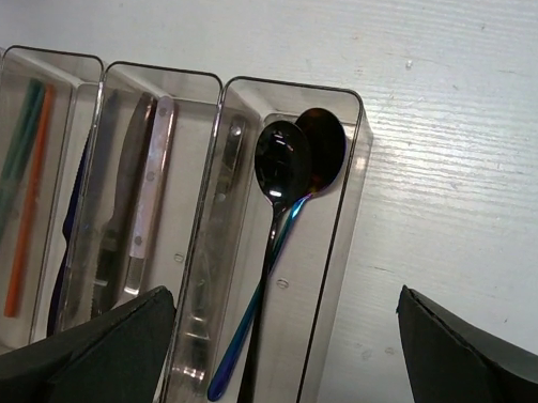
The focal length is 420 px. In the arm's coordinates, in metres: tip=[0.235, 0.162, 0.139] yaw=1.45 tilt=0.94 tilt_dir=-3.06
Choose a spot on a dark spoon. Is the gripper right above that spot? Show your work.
Dark spoon: pixel (282, 149)
Going straight down, the gripper lands at: (345, 282)
Offset right in the image ≈ -0.033 m
Offset up in the image ≈ 0.080 m
Image right, in the arm's axes = (cos(yaw), sin(yaw)) = (cos(1.45), sin(1.45)) = (0.121, 0.993)
Image up, in the arm's axes = (-sin(yaw), cos(yaw)) = (-0.993, 0.121)
Move = offset right × image right + offset up × image up = -0.033 × (0.121, 0.993) + 0.080 × (-0.993, 0.121) = (-0.083, -0.023) m
Goal = tip + move = (0.235, 0.162) + (-0.083, -0.023) = (0.152, 0.139) m
Length of the move = √((-0.083)² + (-0.023)²) = 0.086 m
Lined up (within 0.02 m)? 0.086 ≥ 0.02, so no
